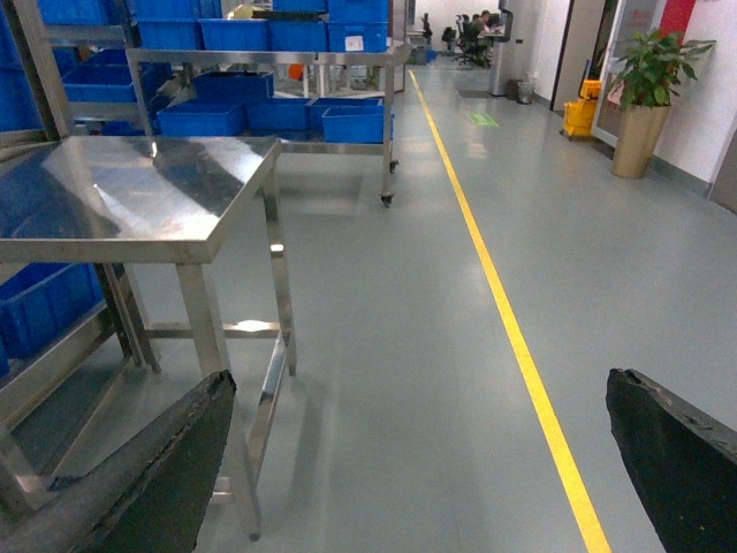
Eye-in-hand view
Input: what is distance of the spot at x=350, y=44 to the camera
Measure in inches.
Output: approximately 104.5 in
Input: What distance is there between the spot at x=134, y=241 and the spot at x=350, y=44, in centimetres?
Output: approximately 240.7 cm
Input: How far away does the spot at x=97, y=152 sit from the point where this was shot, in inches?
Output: approximately 42.2 in
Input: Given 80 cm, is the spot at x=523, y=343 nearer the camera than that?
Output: no
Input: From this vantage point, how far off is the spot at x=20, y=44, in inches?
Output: approximately 41.4 in
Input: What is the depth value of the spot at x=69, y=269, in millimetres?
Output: approximately 1341 mm
